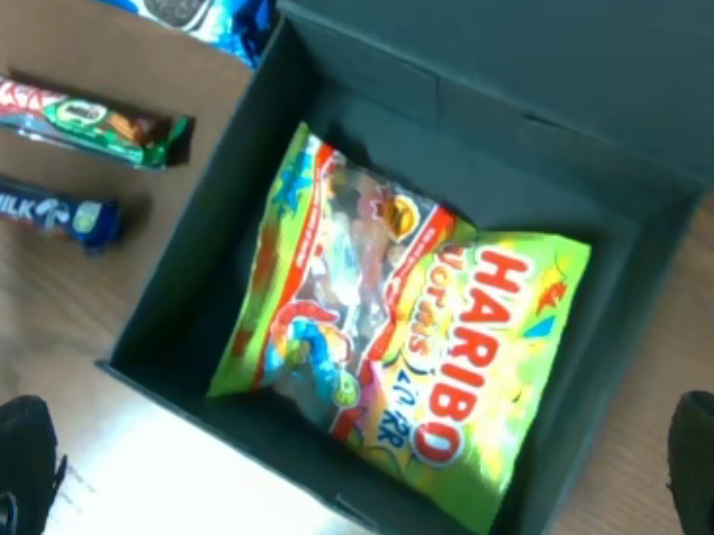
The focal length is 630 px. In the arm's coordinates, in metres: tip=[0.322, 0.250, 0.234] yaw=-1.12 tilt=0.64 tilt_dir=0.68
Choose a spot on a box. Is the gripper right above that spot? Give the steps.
Box: at (510, 53)
Where the gripper would land: (427, 369)
Offset right in the picture ≈ 0.041 m
Offset up in the picture ≈ 0.137 m
Picture right, in the arm's axes = (cos(yaw), sin(yaw)) = (cos(-1.12), sin(-1.12)) = (0.436, -0.900)
Picture up, in the arm's axes = (-sin(yaw), cos(yaw)) = (0.900, 0.436)
Move = offset right × picture right + offset up × picture up = 0.041 × (0.436, -0.900) + 0.137 × (0.900, 0.436) = (0.141, 0.023) m
Target = tip + move = (0.322, 0.250) + (0.141, 0.023) = (0.463, 0.273) m
Distance to move = √(0.141² + 0.023²) = 0.143 m
Lined up (within 0.02 m)? 0.143 ≥ 0.02, so no
